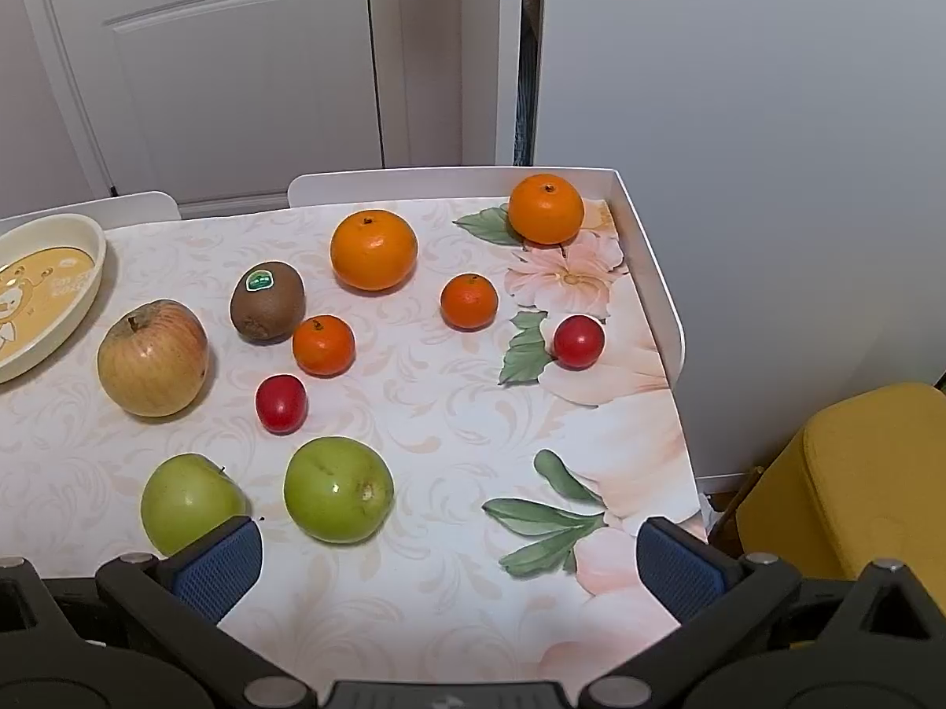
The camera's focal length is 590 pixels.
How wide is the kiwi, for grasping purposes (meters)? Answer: 0.050
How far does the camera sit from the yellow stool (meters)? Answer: 0.621
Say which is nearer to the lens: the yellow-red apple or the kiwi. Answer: yellow-red apple
